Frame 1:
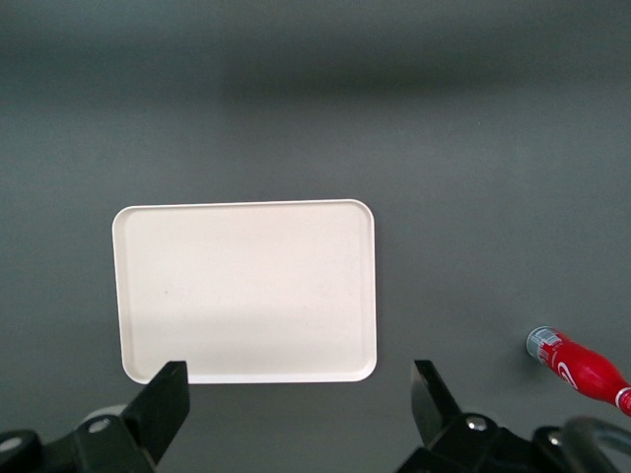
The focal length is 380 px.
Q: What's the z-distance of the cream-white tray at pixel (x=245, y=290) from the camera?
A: roughly 561mm
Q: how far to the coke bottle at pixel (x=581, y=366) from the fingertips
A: roughly 444mm
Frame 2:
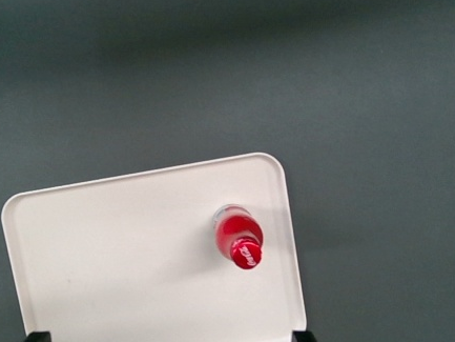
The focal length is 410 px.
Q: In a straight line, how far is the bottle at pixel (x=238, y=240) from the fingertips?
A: roughly 226mm
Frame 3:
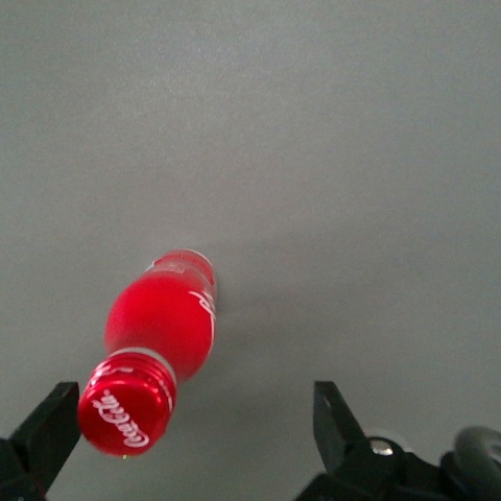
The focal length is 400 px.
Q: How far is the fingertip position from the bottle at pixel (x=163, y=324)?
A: roughly 28mm
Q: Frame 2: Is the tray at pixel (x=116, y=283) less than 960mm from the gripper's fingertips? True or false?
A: true
